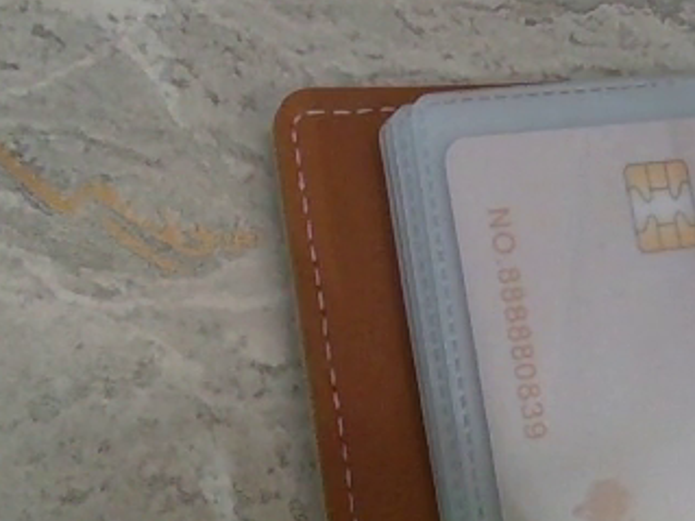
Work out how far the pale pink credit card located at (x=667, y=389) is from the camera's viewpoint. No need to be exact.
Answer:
Around 0.10 m.
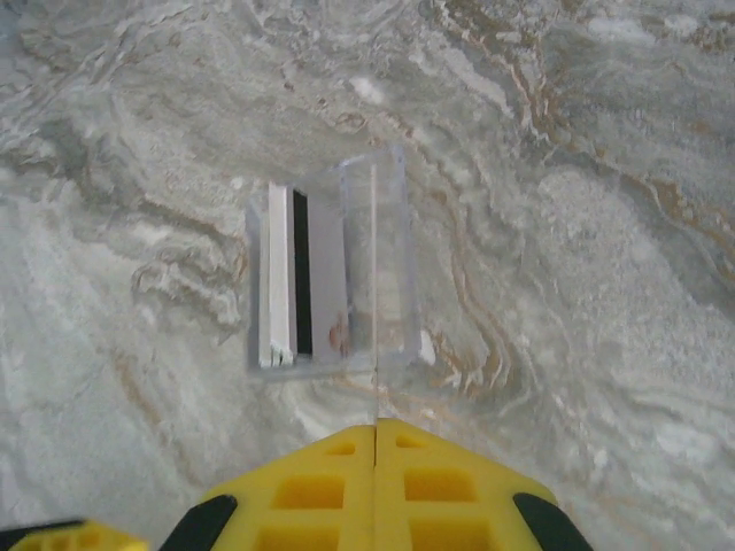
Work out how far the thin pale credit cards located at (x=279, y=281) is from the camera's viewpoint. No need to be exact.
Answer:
Around 0.21 m.
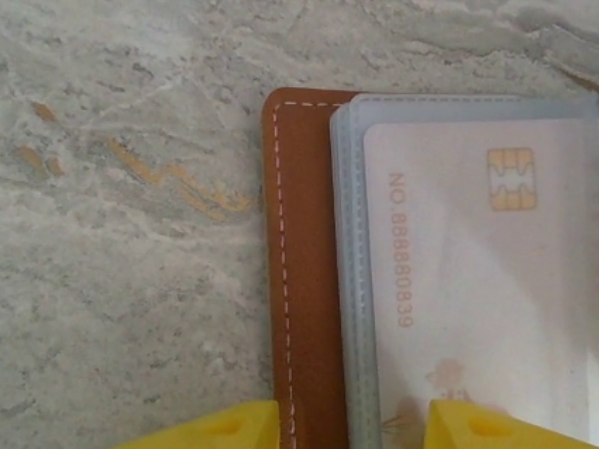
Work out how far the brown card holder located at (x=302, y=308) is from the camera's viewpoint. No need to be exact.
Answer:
Around 0.10 m.
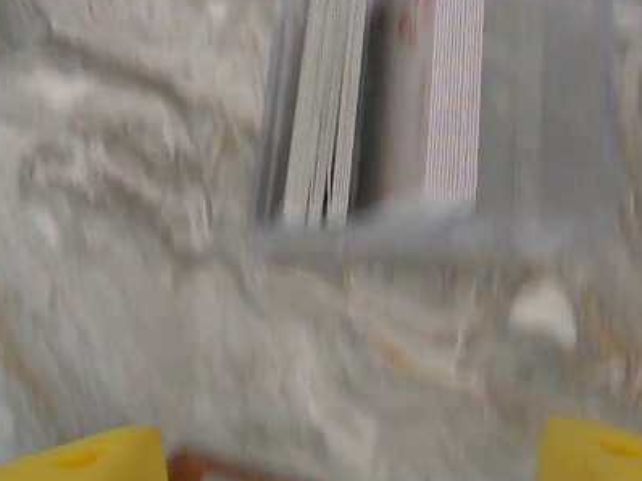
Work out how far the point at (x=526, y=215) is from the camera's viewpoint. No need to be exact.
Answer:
Around 0.21 m.
